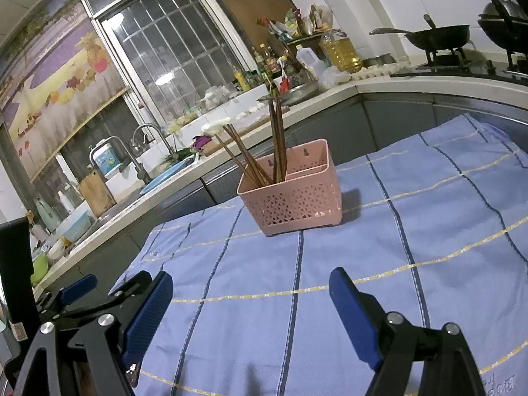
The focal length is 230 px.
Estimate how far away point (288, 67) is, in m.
1.025
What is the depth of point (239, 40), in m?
1.103
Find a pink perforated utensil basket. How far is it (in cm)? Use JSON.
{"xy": [307, 199], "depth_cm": 35.3}
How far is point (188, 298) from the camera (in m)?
0.387
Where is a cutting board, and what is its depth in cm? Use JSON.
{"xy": [93, 189], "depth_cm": 116.8}
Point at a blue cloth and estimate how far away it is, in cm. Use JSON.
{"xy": [272, 367], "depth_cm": 22.6}
